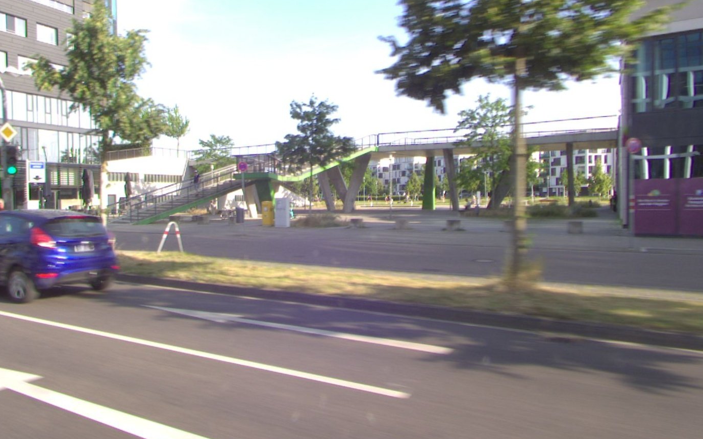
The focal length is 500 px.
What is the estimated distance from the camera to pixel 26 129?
43738 mm

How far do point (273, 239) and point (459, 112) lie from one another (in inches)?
928

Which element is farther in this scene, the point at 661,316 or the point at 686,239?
the point at 686,239

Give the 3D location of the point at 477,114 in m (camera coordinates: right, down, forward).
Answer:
(9.20, -7.48, 38.22)

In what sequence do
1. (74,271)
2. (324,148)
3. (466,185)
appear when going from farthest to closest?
(466,185) > (324,148) > (74,271)

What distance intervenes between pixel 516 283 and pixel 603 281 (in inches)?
173

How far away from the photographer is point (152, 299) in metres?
8.10

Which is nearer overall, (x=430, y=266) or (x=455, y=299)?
(x=455, y=299)

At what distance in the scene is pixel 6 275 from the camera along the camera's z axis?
7.63 m

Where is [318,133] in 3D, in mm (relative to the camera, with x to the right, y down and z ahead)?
(-1941, -4731, 28494)

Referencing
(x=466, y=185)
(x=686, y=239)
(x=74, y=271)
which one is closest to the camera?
(x=74, y=271)

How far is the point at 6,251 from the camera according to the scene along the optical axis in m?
7.56

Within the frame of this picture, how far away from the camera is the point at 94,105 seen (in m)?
12.3

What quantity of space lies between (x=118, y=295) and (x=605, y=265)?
11.5m

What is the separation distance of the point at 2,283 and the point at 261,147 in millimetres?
48650

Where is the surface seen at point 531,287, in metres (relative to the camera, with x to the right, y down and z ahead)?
(2.68, 0.98, 7.92)

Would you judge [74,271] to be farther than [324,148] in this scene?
No

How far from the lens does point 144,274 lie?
982cm

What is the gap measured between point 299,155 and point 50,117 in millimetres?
32392

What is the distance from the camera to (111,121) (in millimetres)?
11452

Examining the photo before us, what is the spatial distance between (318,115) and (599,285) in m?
19.5

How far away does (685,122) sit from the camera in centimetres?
1827

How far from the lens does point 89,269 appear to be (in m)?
7.45
